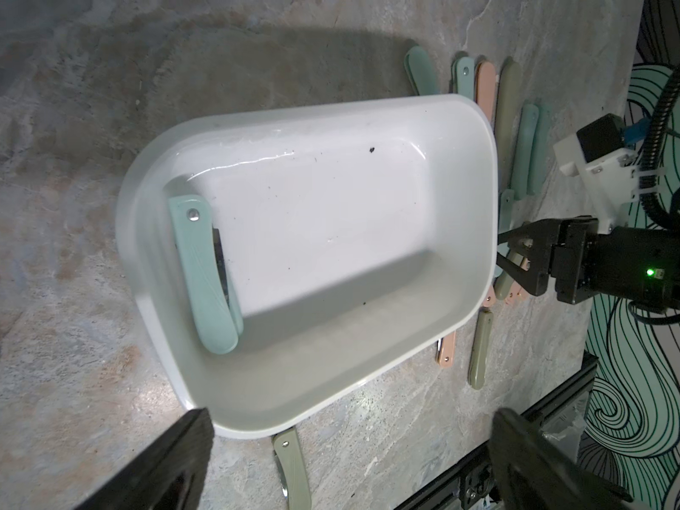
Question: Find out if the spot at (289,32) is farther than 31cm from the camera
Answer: No

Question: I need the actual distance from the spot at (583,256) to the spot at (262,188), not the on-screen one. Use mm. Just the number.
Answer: 275

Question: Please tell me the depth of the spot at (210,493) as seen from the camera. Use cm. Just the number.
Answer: 23

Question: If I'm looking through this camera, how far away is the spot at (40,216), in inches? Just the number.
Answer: 6

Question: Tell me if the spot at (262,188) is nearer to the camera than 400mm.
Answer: Yes

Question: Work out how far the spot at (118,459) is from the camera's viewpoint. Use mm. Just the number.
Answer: 192

